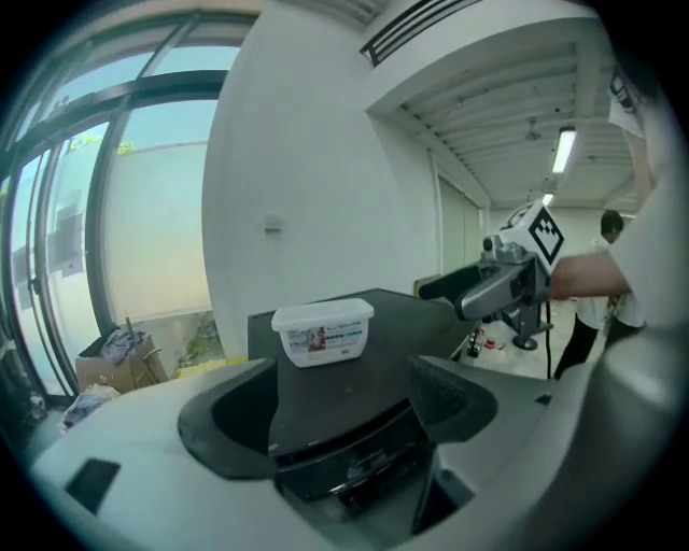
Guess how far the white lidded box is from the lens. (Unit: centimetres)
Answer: 24.7 cm
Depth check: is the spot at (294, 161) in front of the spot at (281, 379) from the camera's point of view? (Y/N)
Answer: N
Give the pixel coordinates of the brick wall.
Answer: brick wall not found
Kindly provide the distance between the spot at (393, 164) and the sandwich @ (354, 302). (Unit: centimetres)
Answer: not found
